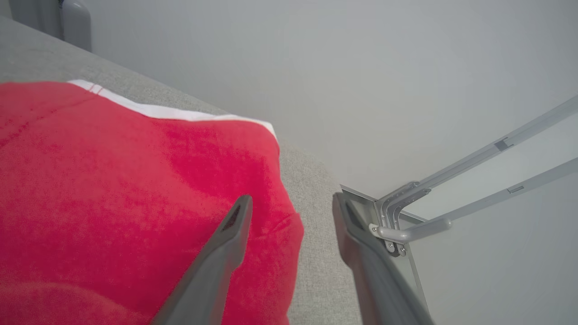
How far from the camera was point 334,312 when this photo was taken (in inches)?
6.62

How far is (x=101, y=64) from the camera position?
166 millimetres

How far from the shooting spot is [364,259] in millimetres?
70

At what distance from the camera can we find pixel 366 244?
2.92 inches

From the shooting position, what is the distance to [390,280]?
2.47 inches

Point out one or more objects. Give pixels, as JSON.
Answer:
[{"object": "white band", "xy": [180, 112]}, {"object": "garment", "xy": [113, 180]}]

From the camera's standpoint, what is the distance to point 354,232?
0.262 ft
